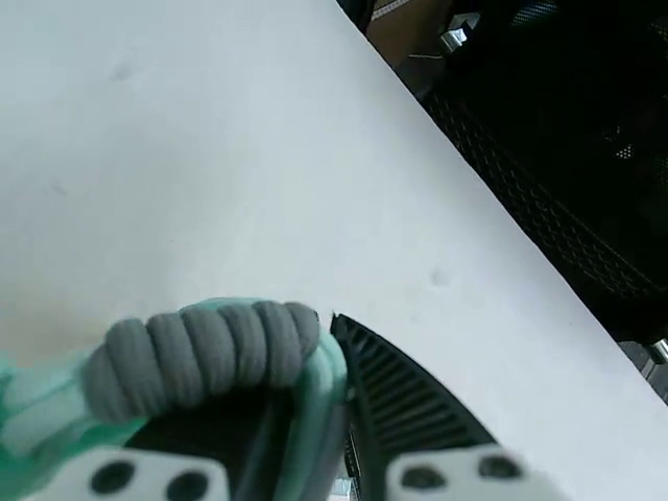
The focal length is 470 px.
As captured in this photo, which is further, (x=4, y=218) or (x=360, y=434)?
(x=4, y=218)

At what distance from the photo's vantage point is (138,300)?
0.938ft

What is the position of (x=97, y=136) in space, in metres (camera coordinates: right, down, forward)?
(-0.163, -0.075, 0.311)

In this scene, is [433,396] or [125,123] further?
[125,123]

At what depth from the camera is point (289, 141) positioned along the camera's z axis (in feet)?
1.178

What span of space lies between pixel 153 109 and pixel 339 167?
0.139 metres

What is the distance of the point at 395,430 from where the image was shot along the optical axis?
3.50 inches

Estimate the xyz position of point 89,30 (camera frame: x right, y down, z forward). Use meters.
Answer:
(-0.181, -0.156, 0.333)

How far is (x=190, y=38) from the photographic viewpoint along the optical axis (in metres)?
0.360

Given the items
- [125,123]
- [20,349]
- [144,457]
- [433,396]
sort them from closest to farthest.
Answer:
[144,457] < [433,396] < [20,349] < [125,123]

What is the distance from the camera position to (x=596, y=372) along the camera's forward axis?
387 mm

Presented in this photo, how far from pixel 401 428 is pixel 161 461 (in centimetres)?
4.2

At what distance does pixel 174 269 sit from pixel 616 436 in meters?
0.357

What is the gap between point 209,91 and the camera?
13.79 inches

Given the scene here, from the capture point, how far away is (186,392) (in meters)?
0.093

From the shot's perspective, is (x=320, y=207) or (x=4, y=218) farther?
(x=320, y=207)

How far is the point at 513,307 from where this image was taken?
0.379 m

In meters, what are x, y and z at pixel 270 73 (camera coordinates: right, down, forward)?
(-0.059, -0.141, 0.374)

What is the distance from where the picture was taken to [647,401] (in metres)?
0.396

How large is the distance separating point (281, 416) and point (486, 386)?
0.281 metres

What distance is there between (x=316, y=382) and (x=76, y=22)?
34.8cm

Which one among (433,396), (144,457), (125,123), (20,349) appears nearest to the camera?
(144,457)

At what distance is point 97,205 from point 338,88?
8.18 inches
